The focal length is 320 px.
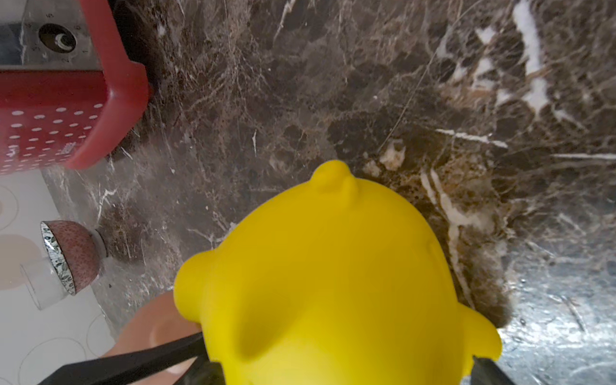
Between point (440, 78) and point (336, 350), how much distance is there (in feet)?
0.361

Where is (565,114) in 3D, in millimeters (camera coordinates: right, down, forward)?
(94, -27, 106)

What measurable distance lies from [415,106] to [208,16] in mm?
164

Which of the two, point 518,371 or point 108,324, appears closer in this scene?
point 518,371

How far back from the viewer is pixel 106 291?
2.184 ft

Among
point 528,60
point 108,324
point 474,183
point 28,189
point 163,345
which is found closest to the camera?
point 528,60

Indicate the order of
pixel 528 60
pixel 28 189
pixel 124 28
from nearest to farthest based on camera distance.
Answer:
pixel 528 60 → pixel 124 28 → pixel 28 189

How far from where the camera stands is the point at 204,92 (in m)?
0.261

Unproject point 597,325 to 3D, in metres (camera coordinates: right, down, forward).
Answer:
(0.117, 0.050, 0.116)

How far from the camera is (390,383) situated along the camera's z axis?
0.100 metres

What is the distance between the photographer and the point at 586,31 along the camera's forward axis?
0.319ft

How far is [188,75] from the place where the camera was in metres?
0.269

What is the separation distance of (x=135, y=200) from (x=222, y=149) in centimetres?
21.8

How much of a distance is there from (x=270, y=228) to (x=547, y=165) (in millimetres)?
109

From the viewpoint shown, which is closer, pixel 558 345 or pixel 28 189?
pixel 558 345

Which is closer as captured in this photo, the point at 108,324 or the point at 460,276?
the point at 460,276

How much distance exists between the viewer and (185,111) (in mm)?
286

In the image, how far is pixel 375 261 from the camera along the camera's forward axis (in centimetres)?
11.0

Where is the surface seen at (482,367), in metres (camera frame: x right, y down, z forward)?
(0.049, 0.045, 0.083)

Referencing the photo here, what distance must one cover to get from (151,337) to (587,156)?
0.883ft

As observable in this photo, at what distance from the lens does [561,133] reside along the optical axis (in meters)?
0.109

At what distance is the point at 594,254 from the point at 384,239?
82 millimetres

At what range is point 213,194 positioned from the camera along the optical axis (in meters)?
0.293
